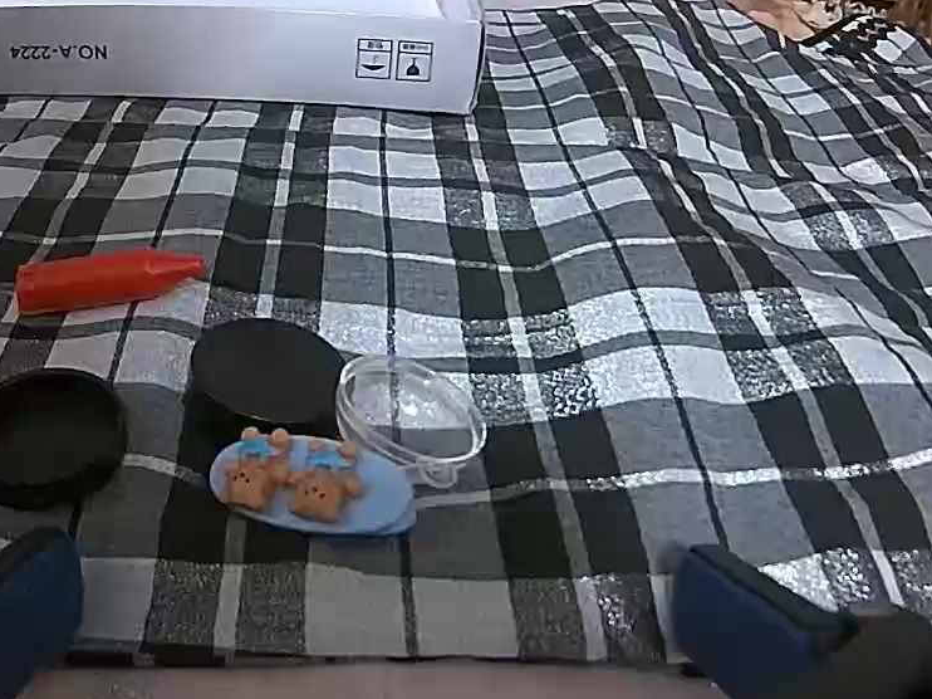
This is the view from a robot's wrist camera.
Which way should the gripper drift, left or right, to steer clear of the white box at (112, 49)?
right
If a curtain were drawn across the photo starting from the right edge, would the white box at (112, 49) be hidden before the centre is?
no
